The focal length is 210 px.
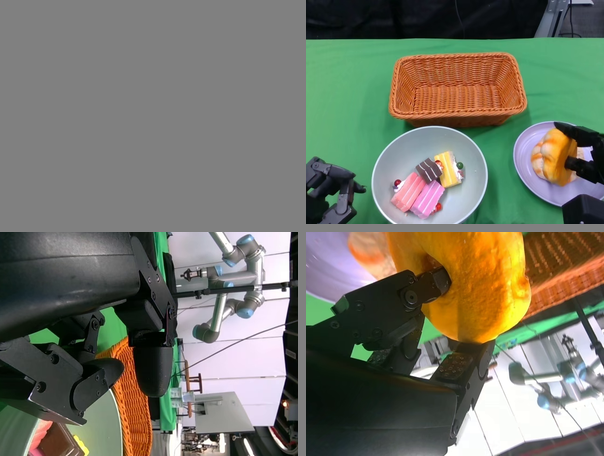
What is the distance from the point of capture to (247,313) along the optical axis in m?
1.68

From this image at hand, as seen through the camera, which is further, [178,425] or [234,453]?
[234,453]

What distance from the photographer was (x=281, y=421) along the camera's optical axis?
197.19 inches

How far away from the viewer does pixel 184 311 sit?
2060 millimetres

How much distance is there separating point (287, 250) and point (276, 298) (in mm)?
391

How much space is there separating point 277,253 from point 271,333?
2.309 ft

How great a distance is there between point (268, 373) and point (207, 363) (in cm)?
59.2

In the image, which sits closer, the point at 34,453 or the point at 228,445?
the point at 34,453

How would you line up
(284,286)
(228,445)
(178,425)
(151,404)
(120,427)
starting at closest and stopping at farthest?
(120,427)
(284,286)
(151,404)
(178,425)
(228,445)

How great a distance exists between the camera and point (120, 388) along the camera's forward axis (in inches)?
13.95

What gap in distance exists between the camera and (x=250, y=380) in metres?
2.10

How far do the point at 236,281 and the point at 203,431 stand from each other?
114.9 centimetres

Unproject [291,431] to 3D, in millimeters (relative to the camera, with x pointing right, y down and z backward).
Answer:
(3167, 1947, -4658)

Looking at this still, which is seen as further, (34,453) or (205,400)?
(205,400)

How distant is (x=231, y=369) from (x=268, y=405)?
598 millimetres

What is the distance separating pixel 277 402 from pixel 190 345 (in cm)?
108.3

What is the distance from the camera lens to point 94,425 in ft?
1.01

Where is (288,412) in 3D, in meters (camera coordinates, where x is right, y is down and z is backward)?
(2.986, 1.466, -4.525)

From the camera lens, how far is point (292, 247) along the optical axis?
13.291 feet

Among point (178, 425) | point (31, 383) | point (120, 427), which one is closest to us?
point (31, 383)

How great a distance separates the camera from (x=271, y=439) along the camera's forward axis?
519.4 centimetres

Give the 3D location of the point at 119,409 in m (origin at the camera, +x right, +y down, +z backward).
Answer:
(-0.047, 0.106, -0.339)

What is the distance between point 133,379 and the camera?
0.52 m
